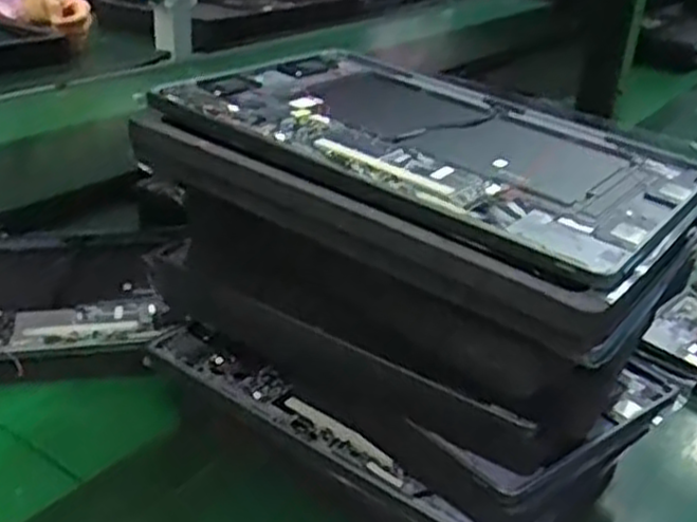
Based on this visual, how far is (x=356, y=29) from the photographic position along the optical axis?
1.595m

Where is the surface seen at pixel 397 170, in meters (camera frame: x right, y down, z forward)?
(0.023, -0.043, 0.387)

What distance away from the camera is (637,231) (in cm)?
36.1

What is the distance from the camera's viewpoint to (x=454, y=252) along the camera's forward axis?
1.103ft

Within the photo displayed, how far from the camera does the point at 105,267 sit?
0.648 meters

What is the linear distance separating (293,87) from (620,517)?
32.8 cm

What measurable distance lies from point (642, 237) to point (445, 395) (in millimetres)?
129

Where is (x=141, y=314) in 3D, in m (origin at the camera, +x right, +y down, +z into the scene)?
(-0.148, 0.038, 0.594)

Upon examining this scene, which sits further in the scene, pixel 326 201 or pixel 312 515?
pixel 312 515

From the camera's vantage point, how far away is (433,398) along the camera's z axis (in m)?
0.427

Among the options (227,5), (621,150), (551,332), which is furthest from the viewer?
(227,5)

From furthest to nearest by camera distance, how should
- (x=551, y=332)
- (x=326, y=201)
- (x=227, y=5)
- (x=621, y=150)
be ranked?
(x=227, y=5) → (x=621, y=150) → (x=326, y=201) → (x=551, y=332)

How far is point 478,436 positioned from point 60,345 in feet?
0.968

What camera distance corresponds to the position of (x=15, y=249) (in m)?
0.660

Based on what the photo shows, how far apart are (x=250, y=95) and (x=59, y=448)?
24.4 centimetres

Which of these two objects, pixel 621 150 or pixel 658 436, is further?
pixel 658 436

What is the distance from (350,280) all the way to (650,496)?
9.68 inches

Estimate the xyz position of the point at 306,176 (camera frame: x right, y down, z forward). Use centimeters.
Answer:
(-1.9, -3.8, 37.7)

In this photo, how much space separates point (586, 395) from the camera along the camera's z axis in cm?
38.2

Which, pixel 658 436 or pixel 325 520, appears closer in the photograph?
pixel 325 520

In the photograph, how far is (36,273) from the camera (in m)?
0.631

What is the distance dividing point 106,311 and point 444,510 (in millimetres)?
296

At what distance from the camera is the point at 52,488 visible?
18.84 inches
